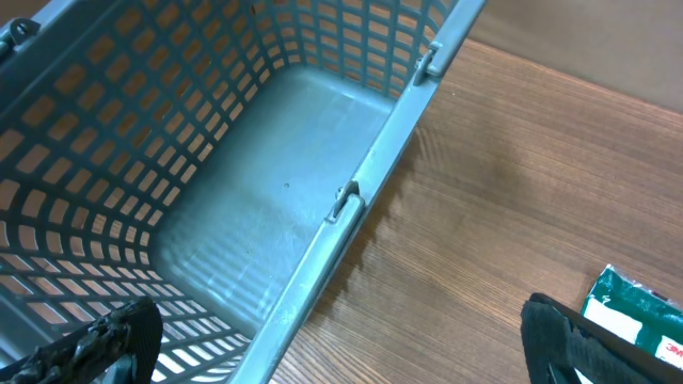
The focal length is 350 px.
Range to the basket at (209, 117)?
17.5 inches.

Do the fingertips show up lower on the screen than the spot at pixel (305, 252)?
Yes.

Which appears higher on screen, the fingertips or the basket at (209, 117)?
The basket at (209, 117).

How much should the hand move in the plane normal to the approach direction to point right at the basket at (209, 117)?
6.7 inches to the left / 1.4 inches down.

